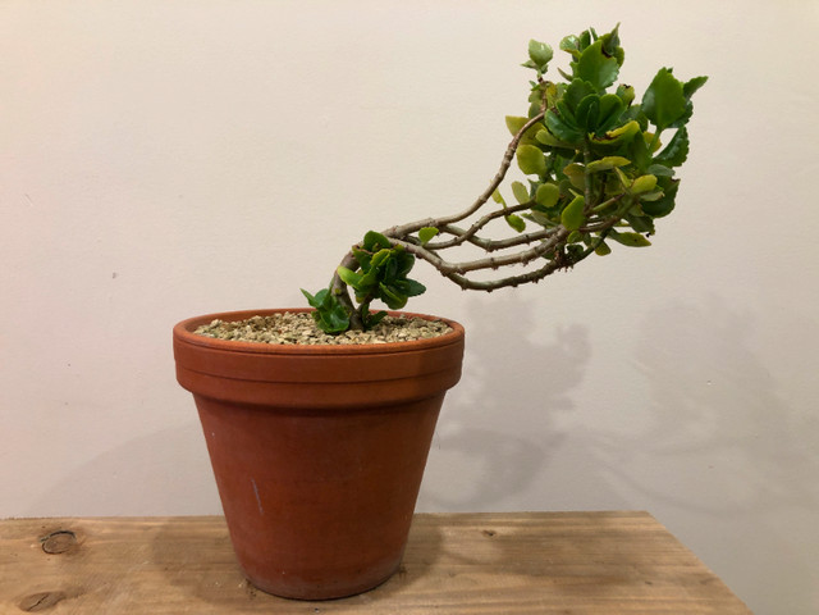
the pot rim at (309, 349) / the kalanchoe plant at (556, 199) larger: kalanchoe plant
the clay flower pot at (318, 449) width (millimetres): 166
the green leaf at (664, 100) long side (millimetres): 32
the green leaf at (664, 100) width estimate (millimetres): 22
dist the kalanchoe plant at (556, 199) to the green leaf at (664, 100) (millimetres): 75
